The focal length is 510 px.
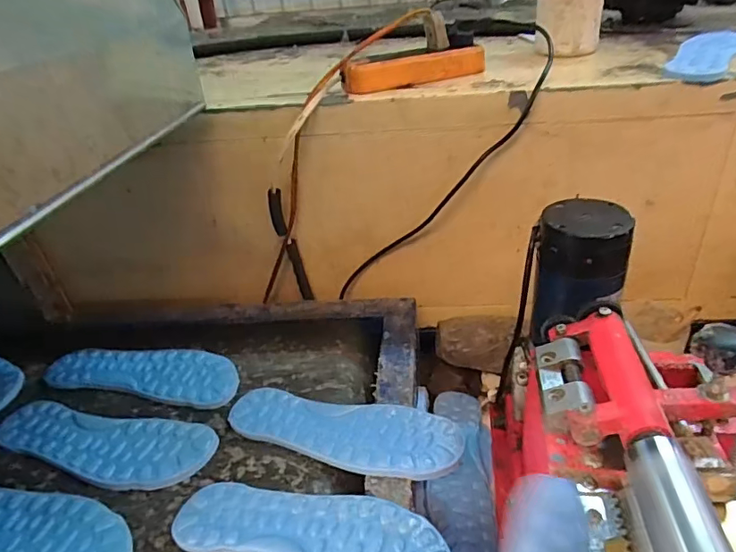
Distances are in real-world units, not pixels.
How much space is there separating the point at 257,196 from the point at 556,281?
402mm

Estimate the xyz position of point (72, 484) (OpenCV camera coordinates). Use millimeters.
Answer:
(-294, 209, 533)

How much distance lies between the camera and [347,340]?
2.184ft

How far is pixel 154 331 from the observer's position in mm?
714

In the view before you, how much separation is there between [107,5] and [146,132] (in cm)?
10.3

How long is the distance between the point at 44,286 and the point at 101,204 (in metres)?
0.156

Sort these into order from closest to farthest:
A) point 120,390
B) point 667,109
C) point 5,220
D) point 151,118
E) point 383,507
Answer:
point 5,220 → point 383,507 → point 151,118 → point 667,109 → point 120,390

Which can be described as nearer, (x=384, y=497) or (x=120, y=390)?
(x=384, y=497)

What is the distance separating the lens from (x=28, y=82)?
346mm

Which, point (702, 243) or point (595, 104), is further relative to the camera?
point (702, 243)

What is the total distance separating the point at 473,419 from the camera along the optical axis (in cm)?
62.8

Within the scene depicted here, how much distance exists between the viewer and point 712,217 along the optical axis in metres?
0.611

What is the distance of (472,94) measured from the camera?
1.875 feet

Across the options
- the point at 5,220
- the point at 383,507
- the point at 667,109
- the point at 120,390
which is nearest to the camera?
the point at 5,220

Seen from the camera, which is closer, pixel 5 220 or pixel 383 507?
pixel 5 220

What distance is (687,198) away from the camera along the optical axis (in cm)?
60.1

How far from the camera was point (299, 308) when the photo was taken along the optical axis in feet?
2.378

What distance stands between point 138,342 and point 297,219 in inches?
10.46

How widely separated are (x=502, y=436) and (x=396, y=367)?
0.511 feet

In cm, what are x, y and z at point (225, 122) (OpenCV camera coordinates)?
(-17.0, -18.5, 62.6)

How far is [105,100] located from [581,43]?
0.586 metres

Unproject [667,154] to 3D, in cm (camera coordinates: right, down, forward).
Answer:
(35.3, -14.4, 57.0)

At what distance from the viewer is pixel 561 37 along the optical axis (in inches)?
26.26
